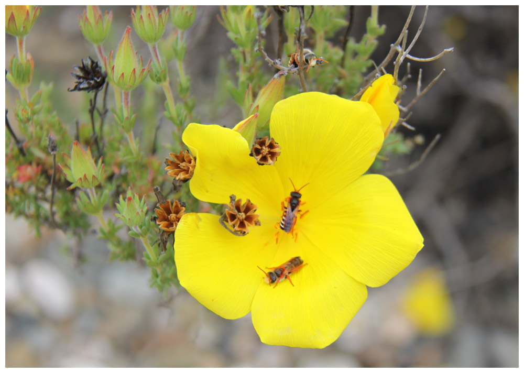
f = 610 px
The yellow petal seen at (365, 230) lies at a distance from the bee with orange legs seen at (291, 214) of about 0.6in.
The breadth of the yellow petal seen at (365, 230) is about 0.9in.
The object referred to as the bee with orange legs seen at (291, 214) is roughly 0.5in long.
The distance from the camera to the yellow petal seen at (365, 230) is 4.8in.
